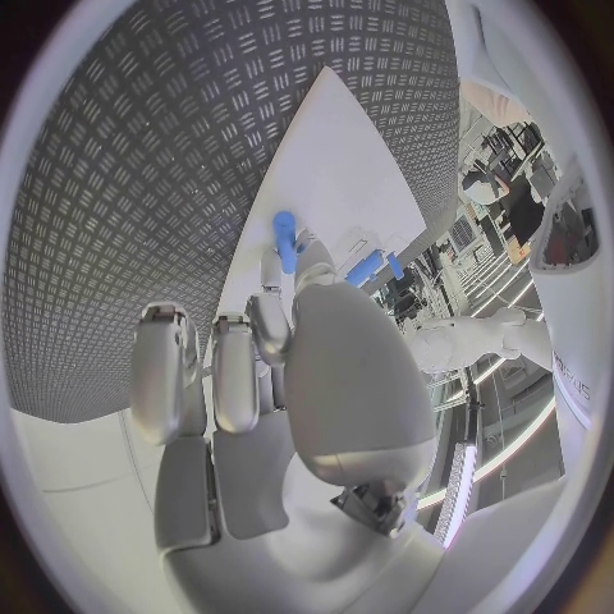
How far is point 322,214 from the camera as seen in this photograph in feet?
0.414

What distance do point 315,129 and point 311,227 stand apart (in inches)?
2.61

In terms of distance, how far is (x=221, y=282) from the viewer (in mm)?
136

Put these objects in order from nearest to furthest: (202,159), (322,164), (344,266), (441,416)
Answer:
(202,159) < (322,164) < (344,266) < (441,416)

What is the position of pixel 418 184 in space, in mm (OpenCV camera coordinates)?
(137, -113, 154)

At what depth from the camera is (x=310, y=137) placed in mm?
72

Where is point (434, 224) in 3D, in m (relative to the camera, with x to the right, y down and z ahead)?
(0.324, -0.160, 0.328)

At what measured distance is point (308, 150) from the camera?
0.078 metres

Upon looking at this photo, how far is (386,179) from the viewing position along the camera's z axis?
12.3cm

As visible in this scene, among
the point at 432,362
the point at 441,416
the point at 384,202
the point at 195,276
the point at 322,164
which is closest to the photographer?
the point at 322,164

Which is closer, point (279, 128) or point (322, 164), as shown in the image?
point (279, 128)

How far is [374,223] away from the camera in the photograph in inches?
6.92

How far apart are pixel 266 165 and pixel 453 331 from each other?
1.548 ft

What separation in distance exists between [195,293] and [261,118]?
0.116 meters

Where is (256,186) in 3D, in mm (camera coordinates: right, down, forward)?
(-25, -53, 84)

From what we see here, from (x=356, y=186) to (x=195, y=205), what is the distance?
0.110 meters

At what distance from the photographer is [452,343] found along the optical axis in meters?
0.311

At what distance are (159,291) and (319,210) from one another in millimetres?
128

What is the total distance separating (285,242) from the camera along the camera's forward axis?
0.115m

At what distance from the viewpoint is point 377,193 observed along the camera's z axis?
13.5 cm

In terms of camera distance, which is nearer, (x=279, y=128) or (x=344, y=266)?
(x=279, y=128)

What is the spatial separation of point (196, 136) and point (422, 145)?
0.168 meters

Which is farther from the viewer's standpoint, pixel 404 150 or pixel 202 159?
pixel 404 150
